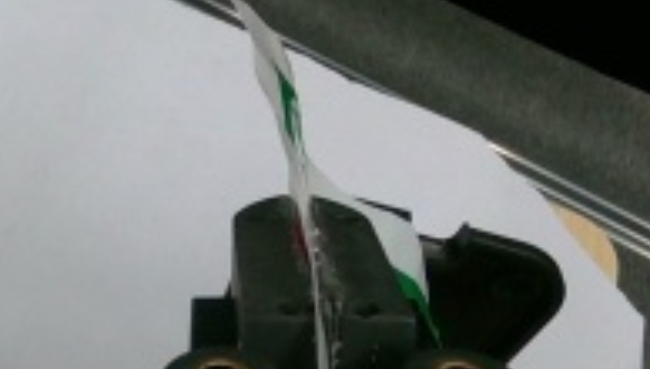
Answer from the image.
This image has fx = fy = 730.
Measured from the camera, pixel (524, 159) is 1521mm away.
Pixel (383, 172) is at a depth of 389mm.
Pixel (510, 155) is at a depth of 1515mm.
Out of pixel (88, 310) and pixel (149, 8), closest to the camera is pixel (88, 310).
